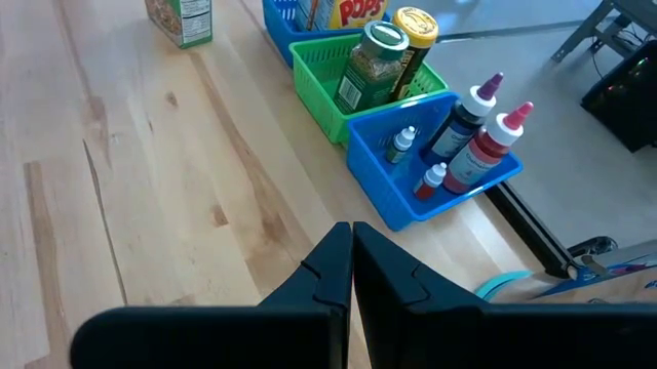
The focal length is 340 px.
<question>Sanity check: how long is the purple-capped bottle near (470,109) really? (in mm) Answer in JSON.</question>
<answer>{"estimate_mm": 112}</answer>
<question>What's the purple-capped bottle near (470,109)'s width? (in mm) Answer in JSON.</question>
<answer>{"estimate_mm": 31}</answer>
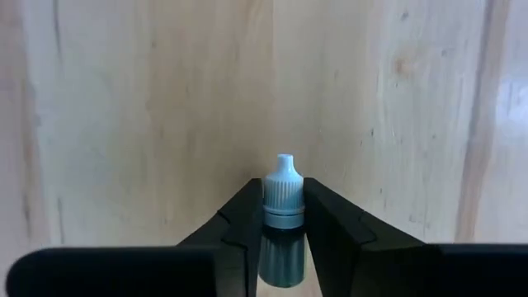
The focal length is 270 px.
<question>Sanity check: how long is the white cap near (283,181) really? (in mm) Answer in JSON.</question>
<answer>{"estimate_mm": 26}</answer>
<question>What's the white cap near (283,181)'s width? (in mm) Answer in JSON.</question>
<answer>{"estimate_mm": 14}</answer>
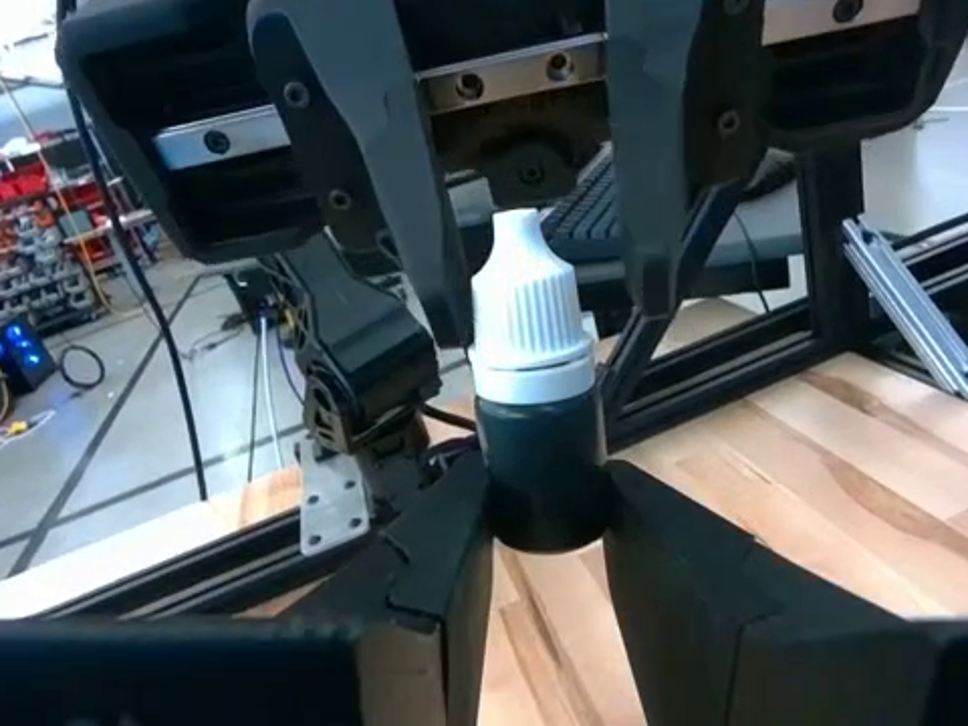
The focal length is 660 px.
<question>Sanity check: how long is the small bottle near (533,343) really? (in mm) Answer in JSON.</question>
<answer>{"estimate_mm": 48}</answer>
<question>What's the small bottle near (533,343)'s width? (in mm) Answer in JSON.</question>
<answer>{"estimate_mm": 16}</answer>
